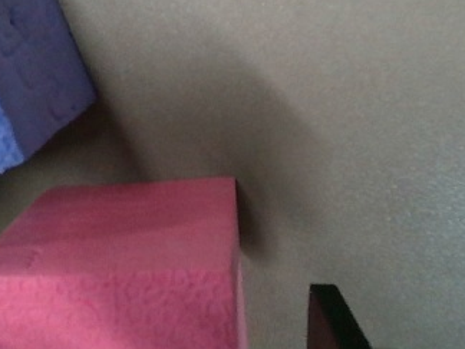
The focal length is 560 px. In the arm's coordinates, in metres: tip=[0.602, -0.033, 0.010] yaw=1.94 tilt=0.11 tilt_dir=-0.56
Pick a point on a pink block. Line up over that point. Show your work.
Pink block: pixel (102, 305)
Where the gripper would land: (153, 314)
Gap right in the picture ~ -0.003 m
Gap up in the picture ~ 0.027 m
Picture right, in the arm's axes = (cos(yaw), sin(yaw)) = (cos(1.94), sin(1.94)) = (-0.361, 0.933)
Picture up, in the arm's axes = (-sin(yaw), cos(yaw)) = (-0.933, -0.361)
Move = gap right * picture right + gap up * picture up = -0.003 * (-0.361, 0.933) + 0.027 * (-0.933, -0.361) = (-0.024, -0.013) m
New position = tip + move = (0.602, -0.033) + (-0.024, -0.013) = (0.578, -0.046) m
Distance to move = sqrt((-0.024)**2 + (-0.013)**2) = 0.027 m
Already lined up (within 0.02 m)? 0.027 >= 0.02, so no
